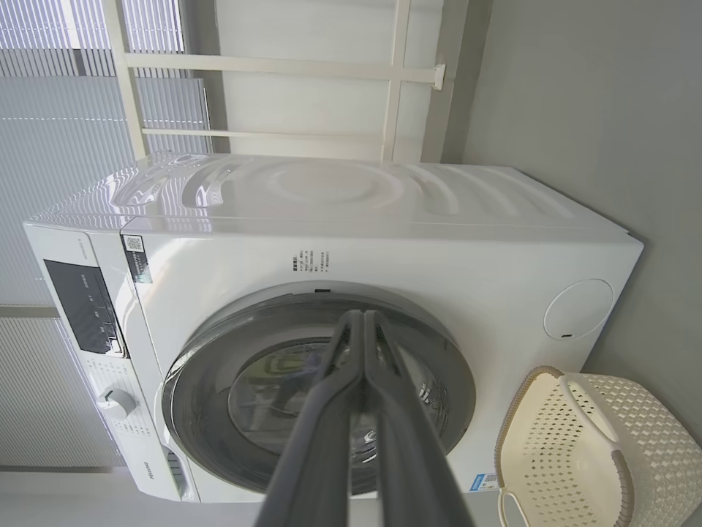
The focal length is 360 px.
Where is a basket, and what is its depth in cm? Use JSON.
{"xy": [651, 440], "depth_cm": 37.7}
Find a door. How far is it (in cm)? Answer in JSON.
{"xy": [206, 366], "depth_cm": 46.7}
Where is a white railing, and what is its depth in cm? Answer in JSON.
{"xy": [280, 66], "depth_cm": 100.5}
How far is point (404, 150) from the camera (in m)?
1.174
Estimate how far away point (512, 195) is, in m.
0.584
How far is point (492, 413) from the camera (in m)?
0.599
